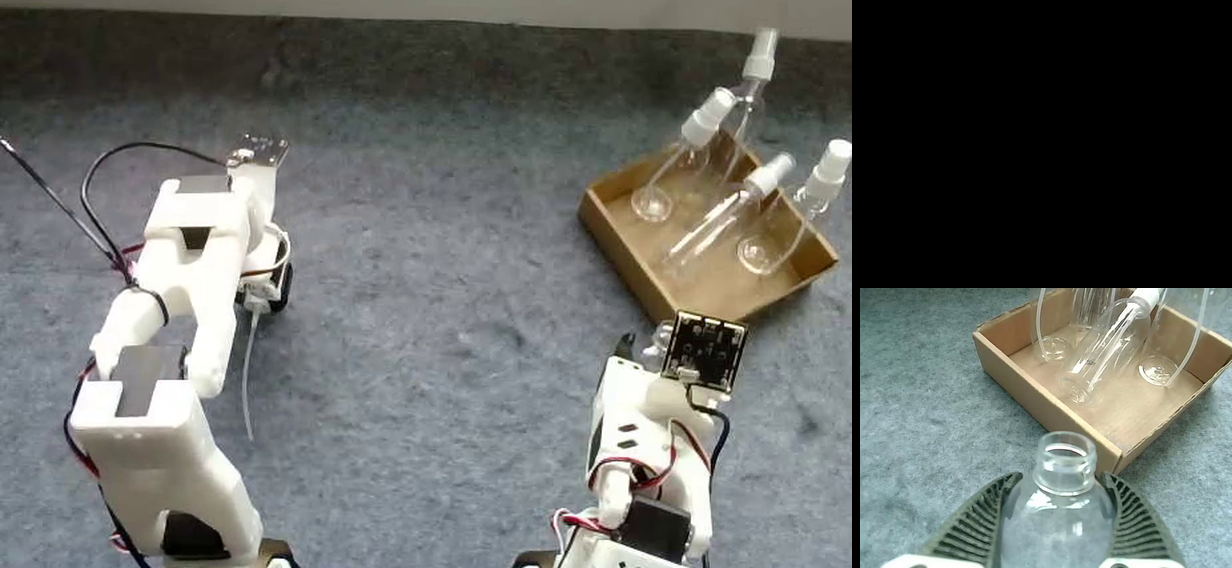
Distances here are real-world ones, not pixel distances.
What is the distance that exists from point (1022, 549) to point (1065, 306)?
0.21m

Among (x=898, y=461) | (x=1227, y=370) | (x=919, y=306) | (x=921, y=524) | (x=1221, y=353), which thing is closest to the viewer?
(x=921, y=524)

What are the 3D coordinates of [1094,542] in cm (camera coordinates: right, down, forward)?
(1.6, 3.8, 9.2)

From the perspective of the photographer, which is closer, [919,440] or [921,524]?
[921,524]

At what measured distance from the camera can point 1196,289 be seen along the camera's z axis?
7.32 inches

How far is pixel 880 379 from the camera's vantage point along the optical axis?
248 millimetres

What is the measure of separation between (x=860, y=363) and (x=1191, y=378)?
0.30 metres

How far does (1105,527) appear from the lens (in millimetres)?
96

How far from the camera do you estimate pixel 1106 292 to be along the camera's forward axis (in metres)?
0.25

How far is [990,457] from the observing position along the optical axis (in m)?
0.21

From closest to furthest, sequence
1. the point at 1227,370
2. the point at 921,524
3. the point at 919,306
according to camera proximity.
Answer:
the point at 921,524 < the point at 1227,370 < the point at 919,306

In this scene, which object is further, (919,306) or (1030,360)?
(919,306)

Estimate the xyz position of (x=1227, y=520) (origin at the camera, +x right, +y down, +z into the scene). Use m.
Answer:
(0.123, 0.062, 0.183)

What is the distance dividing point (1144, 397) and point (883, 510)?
0.706 ft

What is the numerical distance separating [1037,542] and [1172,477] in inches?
5.67

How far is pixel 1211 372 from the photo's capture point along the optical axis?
0.783ft

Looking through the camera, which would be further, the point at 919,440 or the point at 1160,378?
the point at 1160,378

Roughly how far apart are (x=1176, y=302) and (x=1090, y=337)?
70mm

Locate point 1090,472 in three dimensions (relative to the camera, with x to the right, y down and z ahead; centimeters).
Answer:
(1.7, 1.7, 10.3)

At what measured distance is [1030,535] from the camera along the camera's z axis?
0.09 metres

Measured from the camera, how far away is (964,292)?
0.33m

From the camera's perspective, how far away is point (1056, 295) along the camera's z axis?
22.2cm
